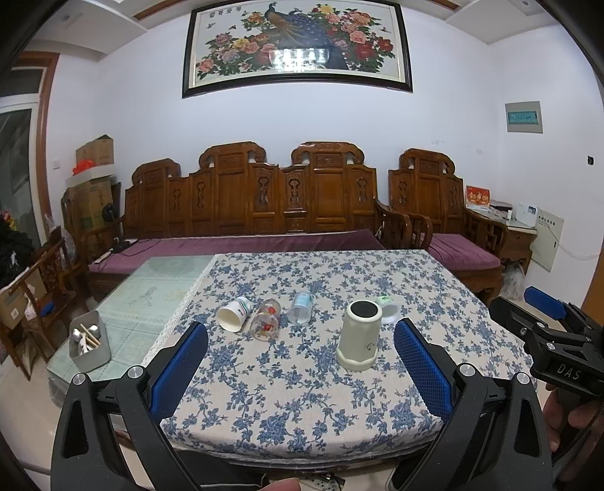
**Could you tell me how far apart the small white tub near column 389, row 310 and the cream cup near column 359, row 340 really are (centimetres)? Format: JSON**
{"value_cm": 20.0}

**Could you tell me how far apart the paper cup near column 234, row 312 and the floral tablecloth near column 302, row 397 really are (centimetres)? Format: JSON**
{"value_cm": 26.3}

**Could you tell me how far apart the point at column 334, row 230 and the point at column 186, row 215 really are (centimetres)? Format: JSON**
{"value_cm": 115.1}

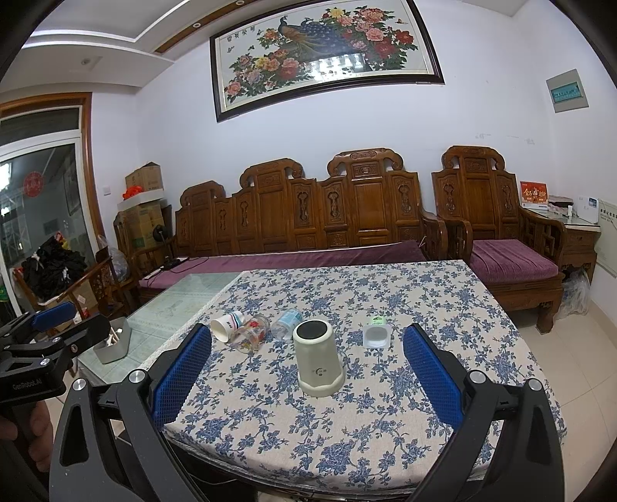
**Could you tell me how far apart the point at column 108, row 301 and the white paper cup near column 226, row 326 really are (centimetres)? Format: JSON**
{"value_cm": 128.2}

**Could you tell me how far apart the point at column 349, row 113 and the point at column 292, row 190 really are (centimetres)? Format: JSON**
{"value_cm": 71.9}

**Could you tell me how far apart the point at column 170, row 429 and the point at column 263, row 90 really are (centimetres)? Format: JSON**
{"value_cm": 205.5}

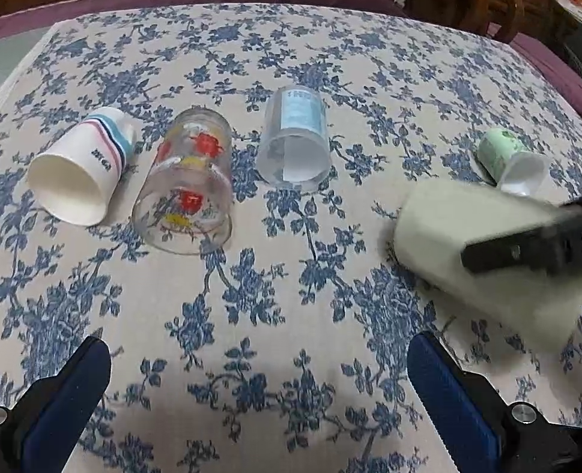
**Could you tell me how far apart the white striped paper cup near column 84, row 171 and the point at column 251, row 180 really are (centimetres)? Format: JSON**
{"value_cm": 13.7}

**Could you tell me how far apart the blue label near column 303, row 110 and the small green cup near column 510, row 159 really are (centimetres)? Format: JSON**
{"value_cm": 20.4}

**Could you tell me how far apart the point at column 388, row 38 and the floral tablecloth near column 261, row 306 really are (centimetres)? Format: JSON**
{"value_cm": 53.1}

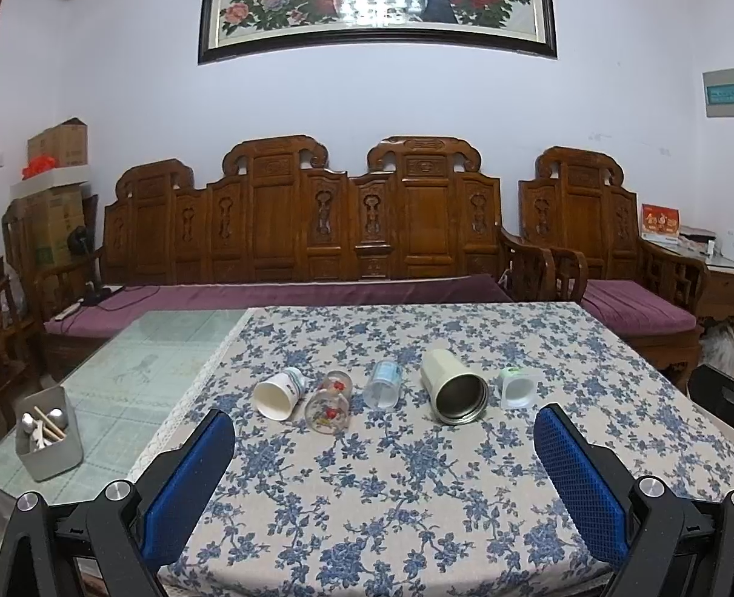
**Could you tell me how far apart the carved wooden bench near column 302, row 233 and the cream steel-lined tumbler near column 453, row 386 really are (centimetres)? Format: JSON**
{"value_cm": 130.7}

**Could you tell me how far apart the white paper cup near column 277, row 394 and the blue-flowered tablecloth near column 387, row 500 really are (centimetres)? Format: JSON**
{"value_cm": 24.9}

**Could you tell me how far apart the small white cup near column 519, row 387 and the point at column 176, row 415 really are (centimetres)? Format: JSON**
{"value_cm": 60.2}

